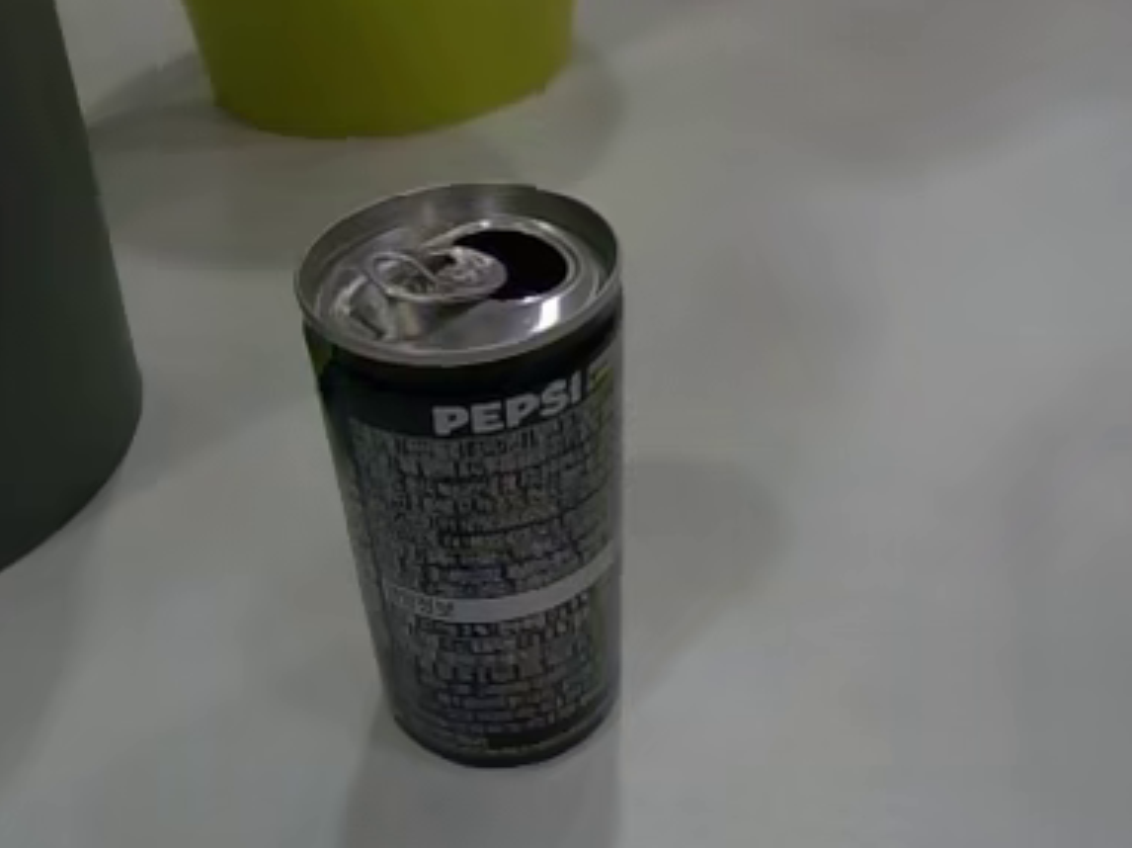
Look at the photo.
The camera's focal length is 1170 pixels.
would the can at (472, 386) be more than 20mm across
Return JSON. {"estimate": true}
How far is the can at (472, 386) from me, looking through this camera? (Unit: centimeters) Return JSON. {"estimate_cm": 17.2}
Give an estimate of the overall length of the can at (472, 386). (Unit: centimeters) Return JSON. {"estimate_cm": 11.1}
